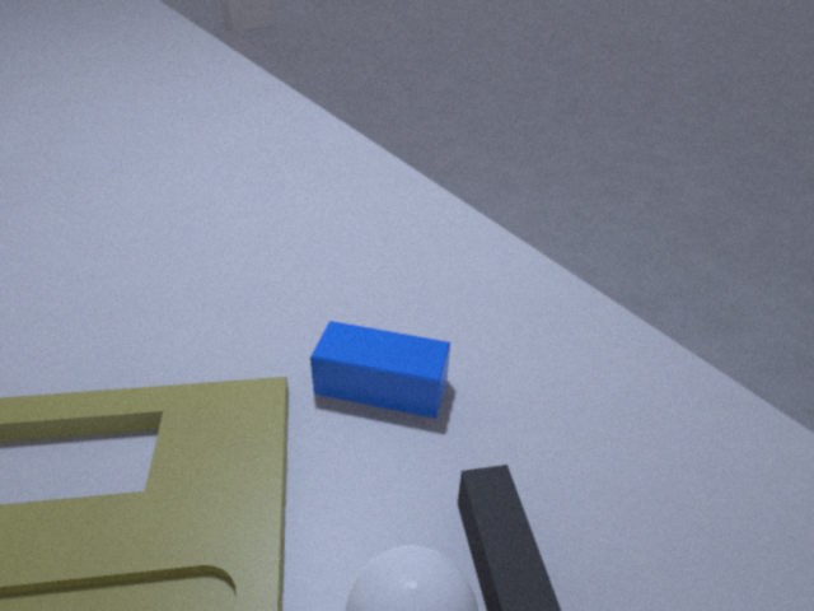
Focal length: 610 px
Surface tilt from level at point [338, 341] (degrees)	0°
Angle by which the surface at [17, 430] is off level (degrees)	90°
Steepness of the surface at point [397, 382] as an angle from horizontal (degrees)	90°
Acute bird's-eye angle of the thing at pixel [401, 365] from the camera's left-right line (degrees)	14°
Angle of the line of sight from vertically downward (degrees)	51°
